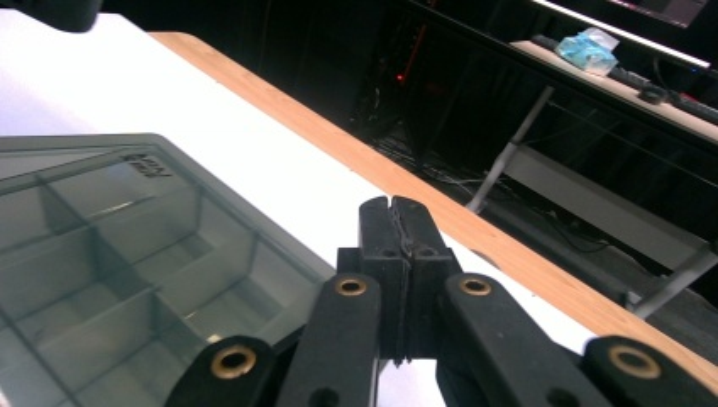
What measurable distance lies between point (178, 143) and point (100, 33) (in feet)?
0.77

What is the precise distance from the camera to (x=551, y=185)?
4.896ft

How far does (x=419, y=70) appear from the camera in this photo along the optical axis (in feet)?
6.02

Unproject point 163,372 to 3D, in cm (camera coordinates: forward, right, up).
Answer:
(17.5, -9.3, -8.1)

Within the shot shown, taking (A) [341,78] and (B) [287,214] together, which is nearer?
(B) [287,214]

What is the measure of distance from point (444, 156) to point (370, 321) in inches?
78.32

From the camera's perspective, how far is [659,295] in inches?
52.16

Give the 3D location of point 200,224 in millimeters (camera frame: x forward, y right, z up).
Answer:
(239, -102, -14)

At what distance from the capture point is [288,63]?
1.45 metres

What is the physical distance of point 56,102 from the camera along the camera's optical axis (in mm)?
307

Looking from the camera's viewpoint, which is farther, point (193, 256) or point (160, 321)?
point (193, 256)

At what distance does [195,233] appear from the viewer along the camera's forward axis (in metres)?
0.24

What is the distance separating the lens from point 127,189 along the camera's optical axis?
20.6cm

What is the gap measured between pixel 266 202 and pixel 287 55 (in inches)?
50.25

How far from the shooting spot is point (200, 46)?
1.768ft

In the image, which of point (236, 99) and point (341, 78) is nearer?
point (236, 99)

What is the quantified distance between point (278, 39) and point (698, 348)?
1.99 m
